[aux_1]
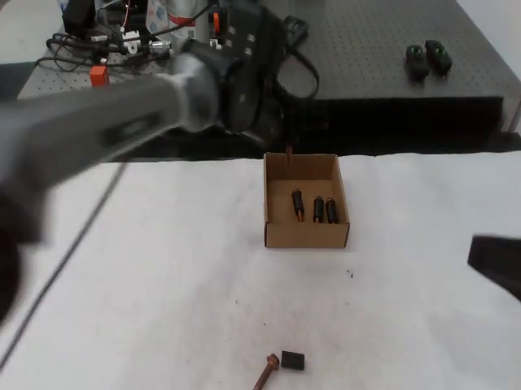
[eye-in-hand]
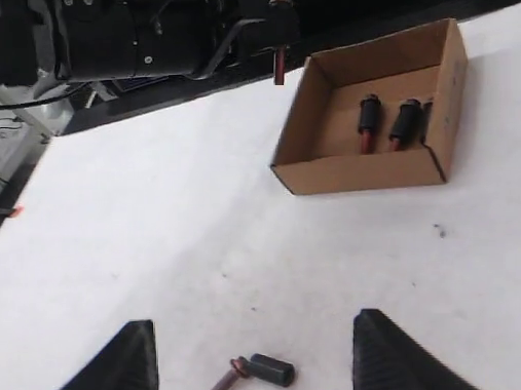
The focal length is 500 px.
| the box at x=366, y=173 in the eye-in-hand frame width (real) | 0.16 m |
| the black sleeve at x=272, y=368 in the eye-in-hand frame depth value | 0.38 m |
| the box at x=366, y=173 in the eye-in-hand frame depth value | 0.43 m |
